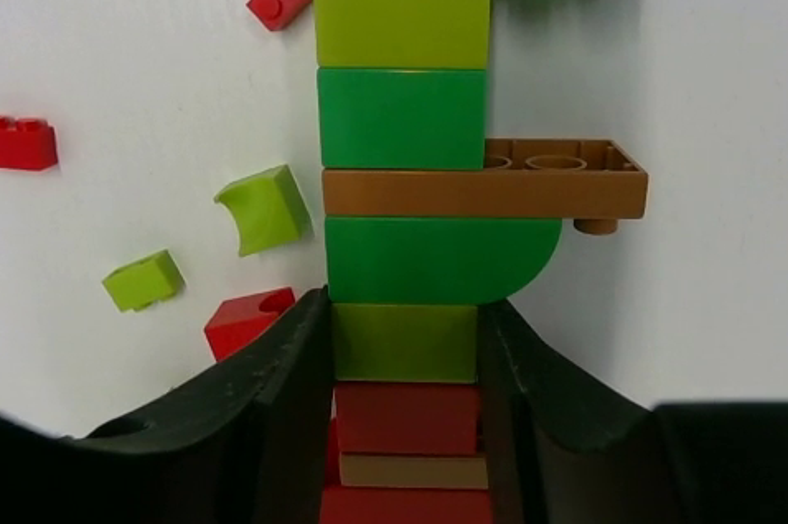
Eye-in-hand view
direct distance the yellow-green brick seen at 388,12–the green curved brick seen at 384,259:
4.7 cm
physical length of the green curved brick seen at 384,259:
4.4 cm
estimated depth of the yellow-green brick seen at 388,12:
11.3 cm
